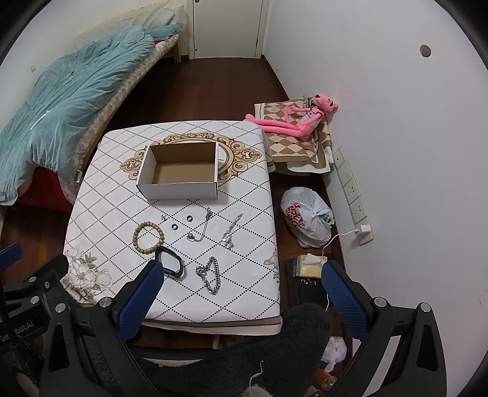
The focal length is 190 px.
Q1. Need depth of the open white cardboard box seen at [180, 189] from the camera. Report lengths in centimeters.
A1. 39.4 cm

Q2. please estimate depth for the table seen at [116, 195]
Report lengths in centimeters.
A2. 42.3 cm

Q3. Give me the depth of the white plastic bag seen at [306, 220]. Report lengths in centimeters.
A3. 73.3 cm

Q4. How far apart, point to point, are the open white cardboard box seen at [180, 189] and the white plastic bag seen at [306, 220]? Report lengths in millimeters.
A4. 529 mm

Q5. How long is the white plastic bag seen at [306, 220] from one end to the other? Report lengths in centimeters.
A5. 31.9 cm

